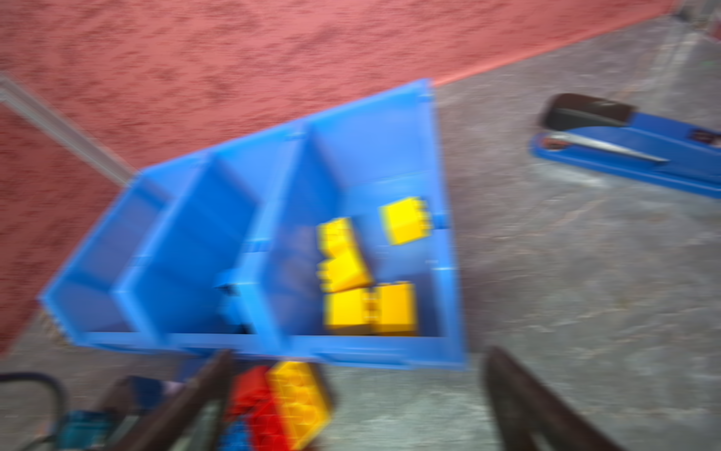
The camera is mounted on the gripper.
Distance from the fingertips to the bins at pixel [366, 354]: 9.5 centimeters.
